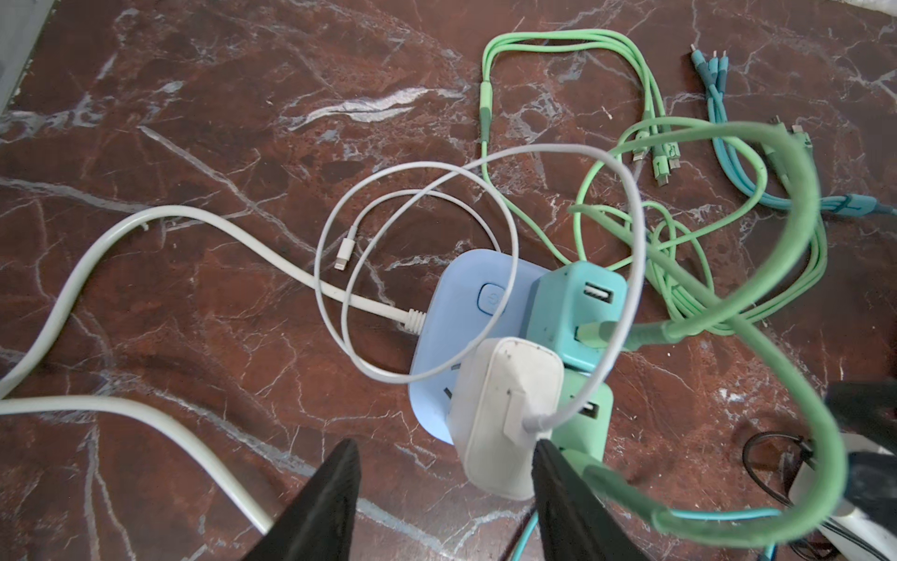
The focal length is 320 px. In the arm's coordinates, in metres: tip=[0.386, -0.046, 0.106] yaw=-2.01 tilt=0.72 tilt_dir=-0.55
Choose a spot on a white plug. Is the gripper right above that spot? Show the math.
White plug: pixel (509, 417)
Where the gripper would land: (430, 423)
Offset right in the picture ~ 0.022 m
Offset up in the picture ~ 0.012 m
Picture right, in the arm's axes = (cos(yaw), sin(yaw)) = (cos(-2.01), sin(-2.01)) = (-0.425, -0.905)
Picture up, in the arm's axes = (-sin(yaw), cos(yaw)) = (0.905, -0.425)
Move = offset right * picture right + offset up * picture up = 0.022 * (-0.425, -0.905) + 0.012 * (0.905, -0.425) = (0.002, -0.025) m
New position = tip + move = (0.386, -0.046) + (0.002, -0.025) = (0.388, -0.071) m
Length of the move = sqrt(0.002**2 + (-0.025)**2) = 0.025 m
Lined up (within 0.02 m)? 0.025 >= 0.02, so no
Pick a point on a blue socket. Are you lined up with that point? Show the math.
Blue socket: pixel (466, 311)
Where the gripper would land: (430, 423)
Offset right in the picture ~ 0.019 m
Offset up in the picture ~ 0.052 m
Picture right, in the arm's axes = (cos(yaw), sin(yaw)) = (cos(-2.01), sin(-2.01)) = (-0.425, -0.905)
Picture up, in the arm's axes = (-sin(yaw), cos(yaw)) = (0.905, -0.425)
Move = offset right * picture right + offset up * picture up = 0.019 * (-0.425, -0.905) + 0.052 * (0.905, -0.425) = (0.039, -0.039) m
New position = tip + move = (0.386, -0.046) + (0.039, -0.039) = (0.425, -0.085) m
Length of the move = sqrt(0.039**2 + (-0.039)**2) = 0.055 m
Lined up (within 0.02 m)? 0.055 >= 0.02, so no
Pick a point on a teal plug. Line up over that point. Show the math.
Teal plug: pixel (568, 311)
Where the gripper would land: (430, 423)
Offset right in the picture ~ 0.052 m
Offset up in the picture ~ 0.045 m
Picture right, in the arm's axes = (cos(yaw), sin(yaw)) = (cos(-2.01), sin(-2.01)) = (-0.425, -0.905)
Picture up, in the arm's axes = (-sin(yaw), cos(yaw)) = (0.905, -0.425)
Move = offset right * picture right + offset up * picture up = 0.052 * (-0.425, -0.905) + 0.045 * (0.905, -0.425) = (0.019, -0.066) m
New position = tip + move = (0.386, -0.046) + (0.019, -0.066) = (0.405, -0.112) m
Length of the move = sqrt(0.019**2 + (-0.066)**2) = 0.069 m
Lined up before moving (within 0.02 m)? 0.069 >= 0.02, so no
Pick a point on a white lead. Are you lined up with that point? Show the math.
White lead: pixel (346, 250)
Where the gripper would land: (430, 423)
Offset right in the picture ~ -0.051 m
Offset up in the picture ~ 0.091 m
Picture right, in the arm's axes = (cos(yaw), sin(yaw)) = (cos(-2.01), sin(-2.01)) = (-0.425, -0.905)
Picture up, in the arm's axes = (-sin(yaw), cos(yaw)) = (0.905, -0.425)
Move = offset right * picture right + offset up * picture up = -0.051 * (-0.425, -0.905) + 0.091 * (0.905, -0.425) = (0.104, 0.007) m
New position = tip + move = (0.386, -0.046) + (0.104, 0.007) = (0.490, -0.039) m
Length of the move = sqrt(0.104**2 + 0.007**2) = 0.104 m
Lined up (within 0.02 m)? 0.104 >= 0.02, so no
